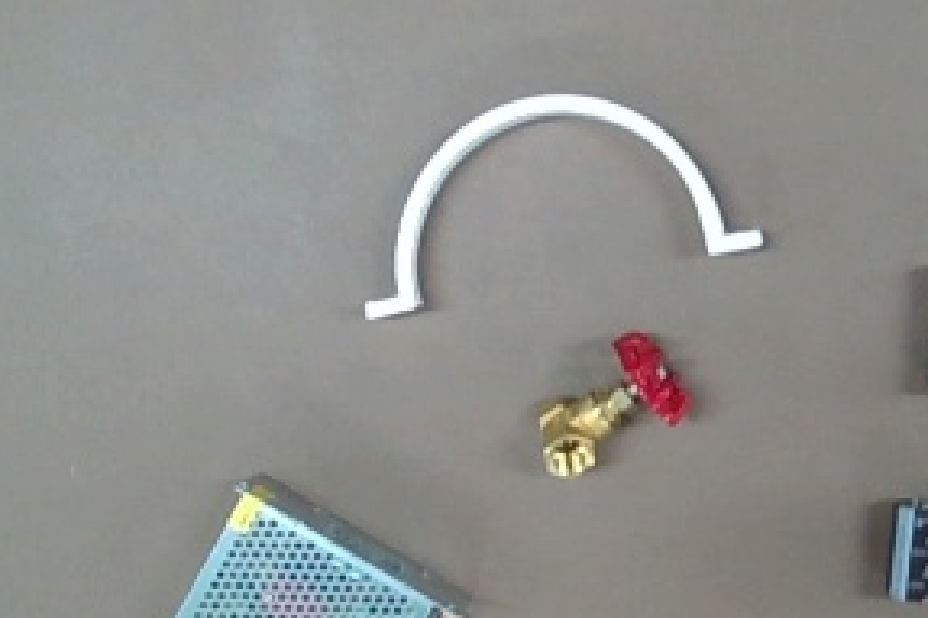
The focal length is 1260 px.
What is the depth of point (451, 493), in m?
0.651
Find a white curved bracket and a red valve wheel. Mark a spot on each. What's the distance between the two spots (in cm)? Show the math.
White curved bracket: pixel (561, 105), depth ≈ 62.0 cm
Red valve wheel: pixel (648, 370), depth ≈ 59.8 cm
Difference across the image ≈ 13.7 cm
Depth difference = 62.0 − 59.8 = 2.2 cm
Straight-line distance = √(difference across the image² + depth difference²) = √(13.7² + 2.2²) = 13.9 cm
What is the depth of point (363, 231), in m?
0.643
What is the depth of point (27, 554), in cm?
66.2
